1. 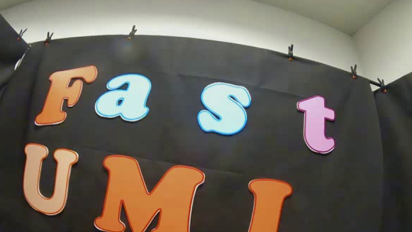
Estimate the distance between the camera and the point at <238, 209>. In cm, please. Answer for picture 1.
68.0 centimetres
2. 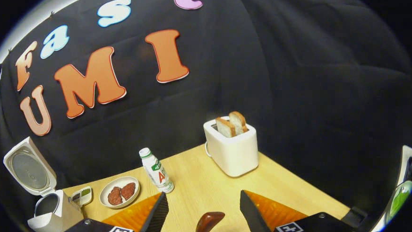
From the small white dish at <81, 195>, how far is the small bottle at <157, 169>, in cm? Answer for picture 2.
51.6 centimetres
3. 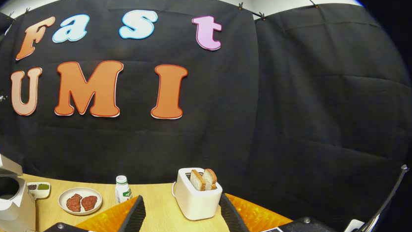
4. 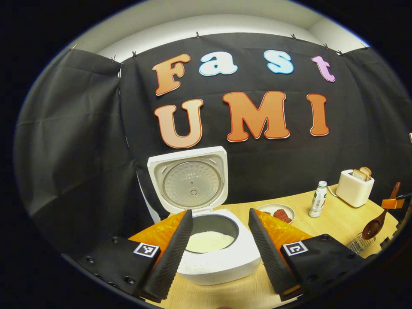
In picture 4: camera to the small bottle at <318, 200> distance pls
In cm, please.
38.9 centimetres
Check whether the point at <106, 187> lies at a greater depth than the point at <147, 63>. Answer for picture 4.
no
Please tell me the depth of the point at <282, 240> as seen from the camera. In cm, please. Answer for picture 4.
6.8 centimetres
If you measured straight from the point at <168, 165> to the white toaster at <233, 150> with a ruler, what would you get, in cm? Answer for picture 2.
36.6 centimetres
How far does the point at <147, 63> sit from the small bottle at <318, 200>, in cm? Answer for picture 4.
147.1 centimetres
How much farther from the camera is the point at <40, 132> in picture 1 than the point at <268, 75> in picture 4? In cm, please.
15.4 centimetres
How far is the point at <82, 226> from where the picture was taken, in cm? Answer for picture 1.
62.5 centimetres
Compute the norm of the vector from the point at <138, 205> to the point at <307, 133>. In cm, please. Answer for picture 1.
69.0 centimetres
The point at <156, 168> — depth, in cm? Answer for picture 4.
39.0 centimetres
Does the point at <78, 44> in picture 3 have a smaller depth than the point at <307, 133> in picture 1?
yes
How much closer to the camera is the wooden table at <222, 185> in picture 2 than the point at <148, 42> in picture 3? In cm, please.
23.0 centimetres
